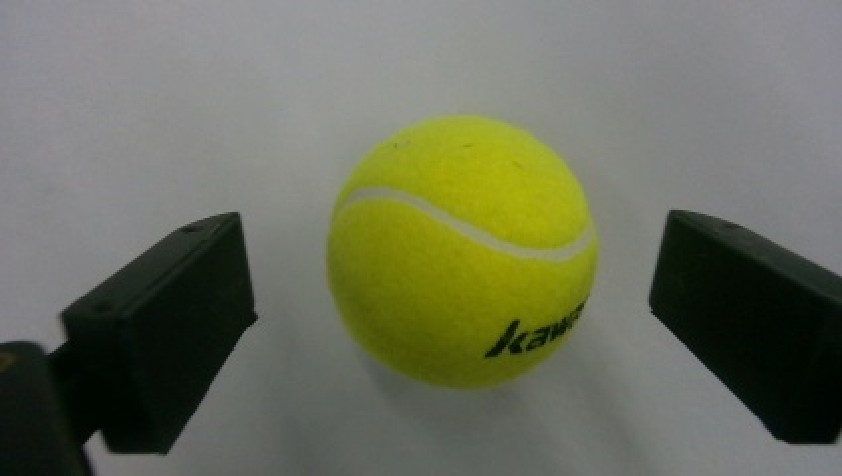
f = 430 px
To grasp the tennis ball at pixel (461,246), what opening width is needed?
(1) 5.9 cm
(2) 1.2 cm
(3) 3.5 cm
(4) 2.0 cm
1
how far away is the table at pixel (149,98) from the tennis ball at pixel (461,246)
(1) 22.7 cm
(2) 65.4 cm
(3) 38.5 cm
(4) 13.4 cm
4
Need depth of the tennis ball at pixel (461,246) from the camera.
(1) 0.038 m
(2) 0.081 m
2
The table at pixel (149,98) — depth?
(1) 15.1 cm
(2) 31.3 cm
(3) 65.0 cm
1
